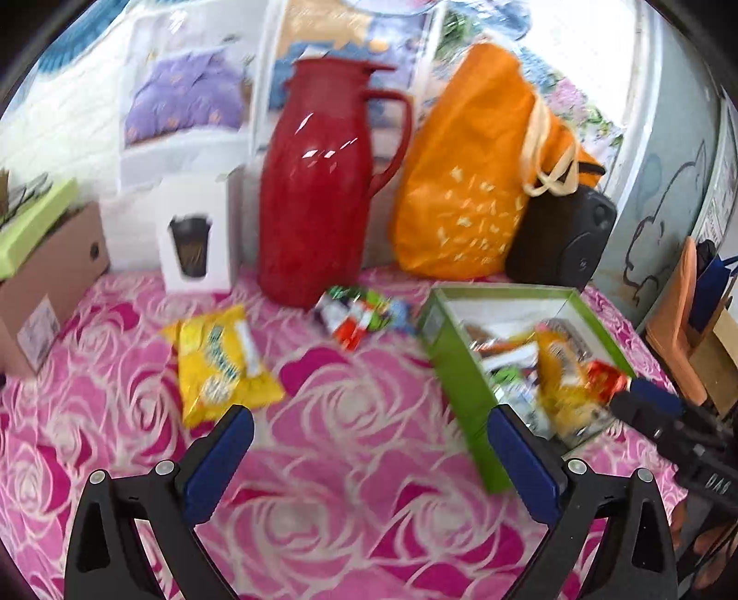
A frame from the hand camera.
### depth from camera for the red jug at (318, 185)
10 inches or so.

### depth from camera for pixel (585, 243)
13 inches or so.

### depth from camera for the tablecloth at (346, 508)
7 inches or so.

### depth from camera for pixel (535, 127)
10 inches or so.

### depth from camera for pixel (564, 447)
8 inches or so.

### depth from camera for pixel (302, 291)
13 inches or so.

